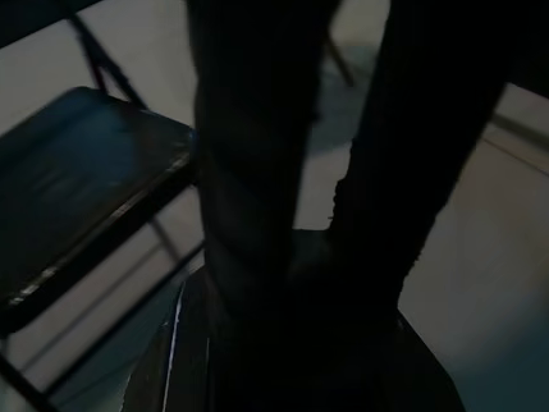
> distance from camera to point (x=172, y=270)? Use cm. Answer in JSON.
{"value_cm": 99}
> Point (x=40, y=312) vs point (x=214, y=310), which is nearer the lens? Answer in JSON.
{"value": "point (x=214, y=310)"}
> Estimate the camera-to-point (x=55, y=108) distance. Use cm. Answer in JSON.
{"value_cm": 82}
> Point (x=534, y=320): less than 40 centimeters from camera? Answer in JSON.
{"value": false}
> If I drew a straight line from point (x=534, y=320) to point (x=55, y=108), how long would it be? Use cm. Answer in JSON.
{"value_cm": 82}
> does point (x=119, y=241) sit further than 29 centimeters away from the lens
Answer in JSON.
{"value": true}
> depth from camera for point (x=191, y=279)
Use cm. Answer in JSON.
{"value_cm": 9}
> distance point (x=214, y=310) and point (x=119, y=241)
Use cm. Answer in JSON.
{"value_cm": 56}
